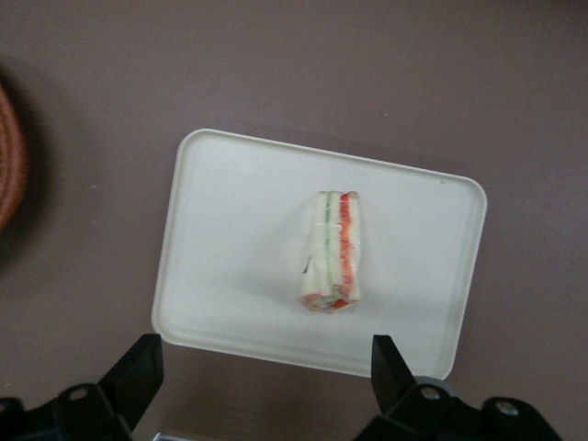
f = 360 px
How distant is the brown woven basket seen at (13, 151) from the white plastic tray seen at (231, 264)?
26.1 cm.

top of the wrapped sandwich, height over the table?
2.1 cm.

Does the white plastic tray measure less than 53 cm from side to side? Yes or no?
Yes.

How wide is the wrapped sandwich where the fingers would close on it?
6.3 cm.

